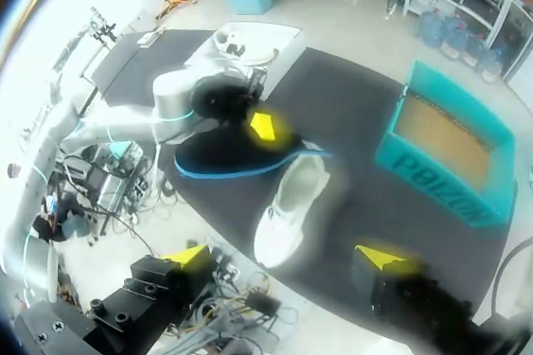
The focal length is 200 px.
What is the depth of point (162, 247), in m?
1.374
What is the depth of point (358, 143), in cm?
51.7
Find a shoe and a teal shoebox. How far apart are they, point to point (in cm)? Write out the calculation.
Shoe: pixel (289, 231), depth ≈ 41.6 cm
Teal shoebox: pixel (402, 157), depth ≈ 38.7 cm
Offset in the image plane ≈ 29.8 cm
Depth offset = 41.6 - 38.7 = 2.9 cm
Straight-line distance = √(offset in the image plane² + depth offset²) = √(29.8² + 2.9²) = 29.9 cm
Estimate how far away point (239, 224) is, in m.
0.520
